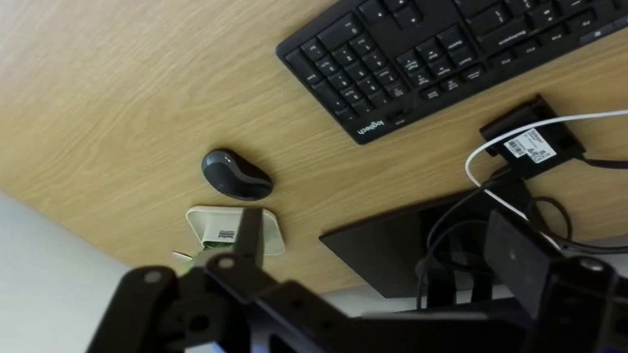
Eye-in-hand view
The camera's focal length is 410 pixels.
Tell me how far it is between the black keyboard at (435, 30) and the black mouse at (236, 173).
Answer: 285 millimeters
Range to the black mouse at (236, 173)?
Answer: 513 millimeters
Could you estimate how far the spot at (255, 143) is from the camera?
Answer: 508 millimeters
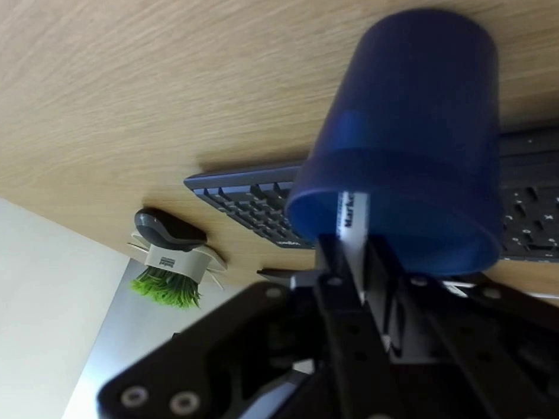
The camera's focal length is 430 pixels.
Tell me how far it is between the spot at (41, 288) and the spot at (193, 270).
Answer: 480 millimeters
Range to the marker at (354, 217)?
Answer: 160 millimeters
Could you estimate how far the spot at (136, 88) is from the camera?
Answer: 287 millimeters
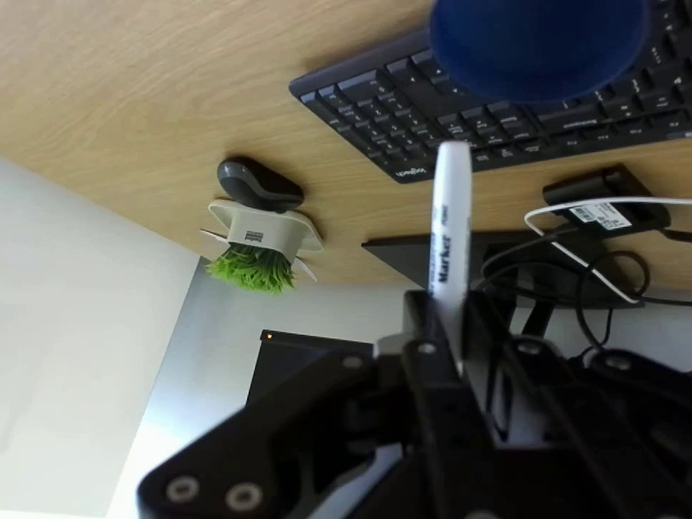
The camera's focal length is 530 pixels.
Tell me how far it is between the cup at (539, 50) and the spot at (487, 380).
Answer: 151 millimeters
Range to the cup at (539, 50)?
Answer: 220 millimeters
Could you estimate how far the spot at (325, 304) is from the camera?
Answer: 1011 millimeters
